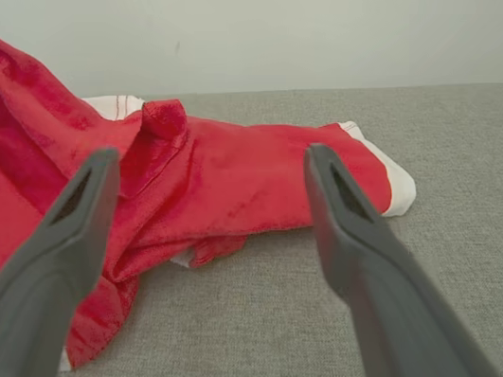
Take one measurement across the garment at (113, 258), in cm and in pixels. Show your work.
True size: about 13.3 cm
Opposite edges: (87, 363), (153, 101)
Apparent size = sqrt((153 - 87)^2 + (363 - 101)^2) = 270 px
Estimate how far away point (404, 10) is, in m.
0.571
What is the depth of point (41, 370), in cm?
6.9
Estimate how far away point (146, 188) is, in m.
0.227
